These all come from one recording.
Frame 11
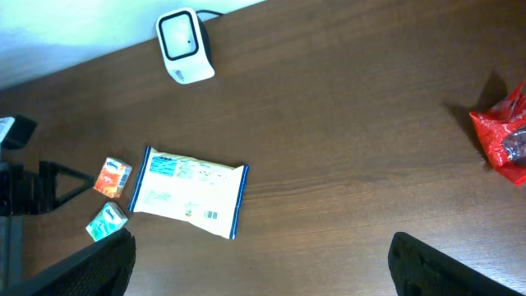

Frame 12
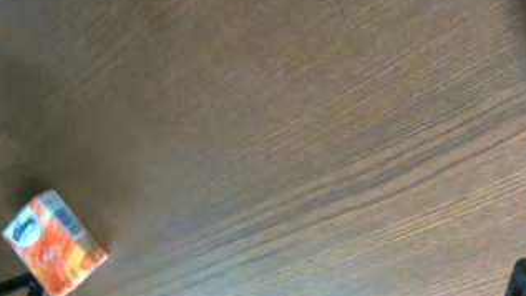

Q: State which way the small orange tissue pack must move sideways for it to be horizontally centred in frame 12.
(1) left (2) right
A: 2
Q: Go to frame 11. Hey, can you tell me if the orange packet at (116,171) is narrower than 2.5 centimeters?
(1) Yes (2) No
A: 2
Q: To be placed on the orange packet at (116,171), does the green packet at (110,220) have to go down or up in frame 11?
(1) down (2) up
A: 2
